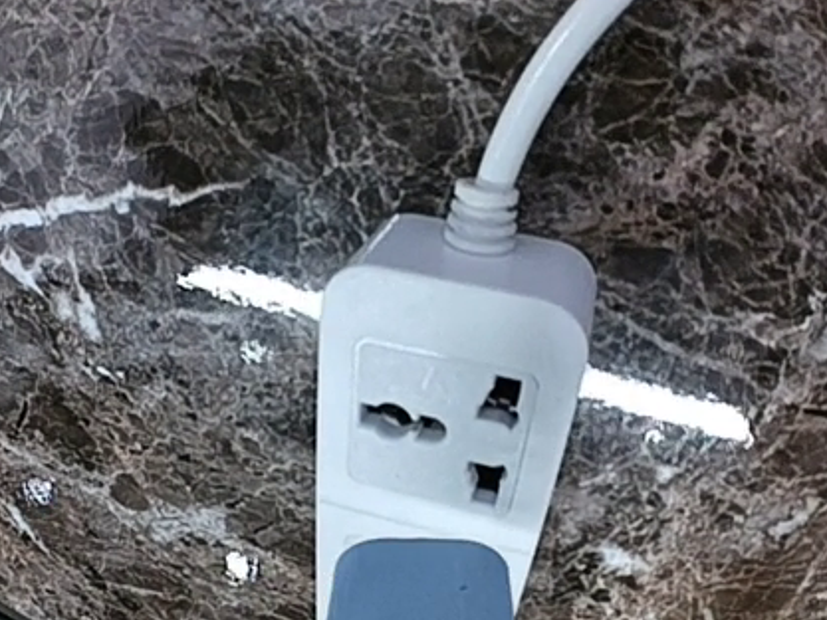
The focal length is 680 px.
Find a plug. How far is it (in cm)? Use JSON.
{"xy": [455, 351], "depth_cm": 11.8}
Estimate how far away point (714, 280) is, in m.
0.129
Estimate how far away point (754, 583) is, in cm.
16.2
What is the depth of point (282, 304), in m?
0.160
